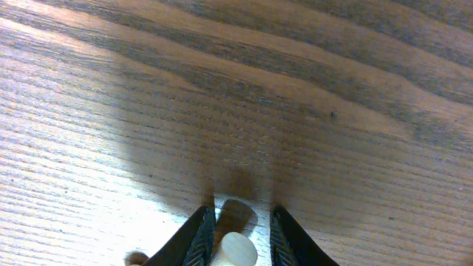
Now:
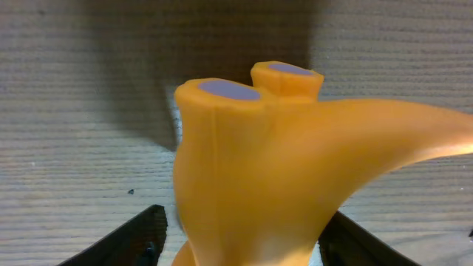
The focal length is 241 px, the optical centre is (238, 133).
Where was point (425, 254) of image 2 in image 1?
out of view
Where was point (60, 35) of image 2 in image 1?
[389, 232]
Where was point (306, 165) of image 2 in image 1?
out of view
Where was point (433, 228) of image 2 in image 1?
out of view
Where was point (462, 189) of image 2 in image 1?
out of view
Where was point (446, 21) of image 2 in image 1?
out of view
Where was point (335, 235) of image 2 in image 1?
on the gripper
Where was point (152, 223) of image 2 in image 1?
on the gripper
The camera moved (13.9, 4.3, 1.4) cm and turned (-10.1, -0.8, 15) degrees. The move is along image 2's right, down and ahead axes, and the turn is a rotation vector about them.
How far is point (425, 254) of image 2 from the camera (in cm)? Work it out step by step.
Match in image 1: out of view, so can't triangulate
Estimated depth ~ 18.9 cm
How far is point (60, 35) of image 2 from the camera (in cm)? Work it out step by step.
Match in image 1: (389, 232)
Lens distortion: small
Without the rotation = (389, 232) rotated by (10.1, 0.8, -15) degrees = (402, 146)
Shift in x = 402 - 60 = 342 px
Pixels from centre = 402 - 238 = 164 px
Depth = (focal length * move right - pixels from centre * move ahead) / shift = (241 * 13.9 - 164 * 1.4) / 342 = (3349.9 - 229.6) / 342 = 3120.3 / 342 = 9.1 cm
